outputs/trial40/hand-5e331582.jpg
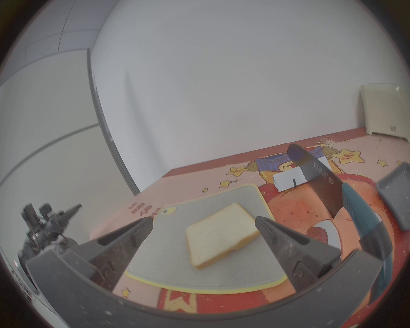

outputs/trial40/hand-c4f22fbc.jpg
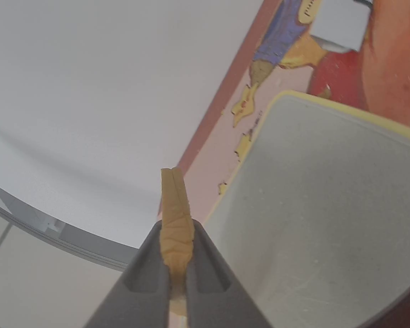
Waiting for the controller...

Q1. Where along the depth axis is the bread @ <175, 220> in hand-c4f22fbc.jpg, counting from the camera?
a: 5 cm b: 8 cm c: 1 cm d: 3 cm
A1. b

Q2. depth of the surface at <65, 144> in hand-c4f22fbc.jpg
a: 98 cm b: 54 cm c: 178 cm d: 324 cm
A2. b

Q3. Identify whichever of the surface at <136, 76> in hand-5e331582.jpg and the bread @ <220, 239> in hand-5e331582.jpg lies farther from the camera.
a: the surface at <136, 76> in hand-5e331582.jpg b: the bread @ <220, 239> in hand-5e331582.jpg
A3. a

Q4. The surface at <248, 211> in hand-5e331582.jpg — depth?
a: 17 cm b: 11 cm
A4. a

